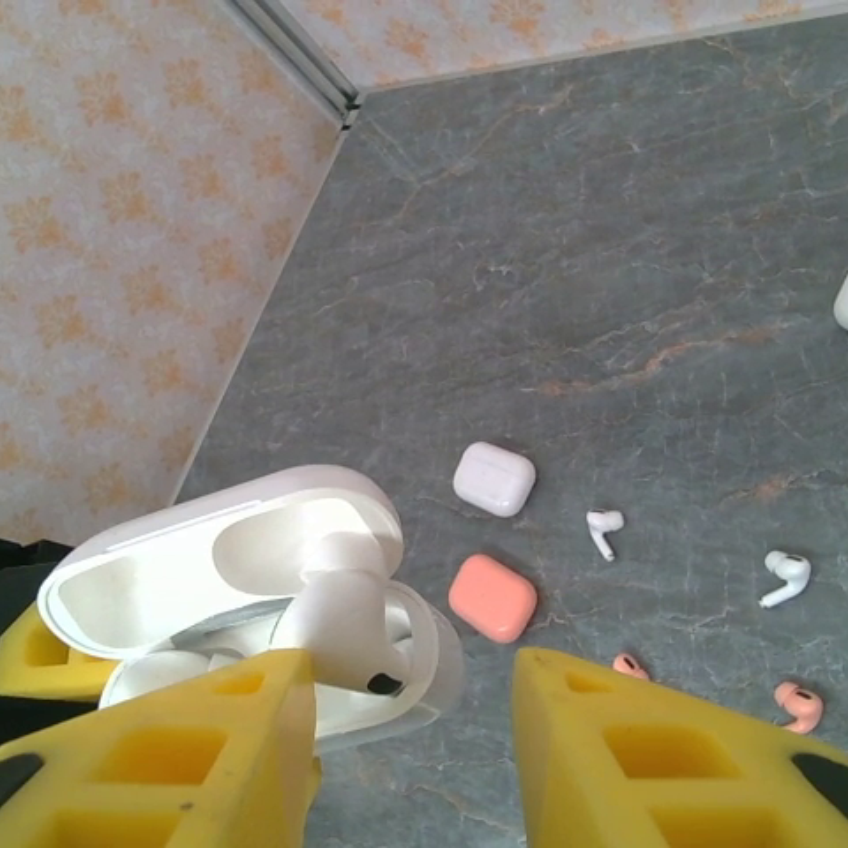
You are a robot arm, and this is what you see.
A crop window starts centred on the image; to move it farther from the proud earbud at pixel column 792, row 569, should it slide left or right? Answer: left
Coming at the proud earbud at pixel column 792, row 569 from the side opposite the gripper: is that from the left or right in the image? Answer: right
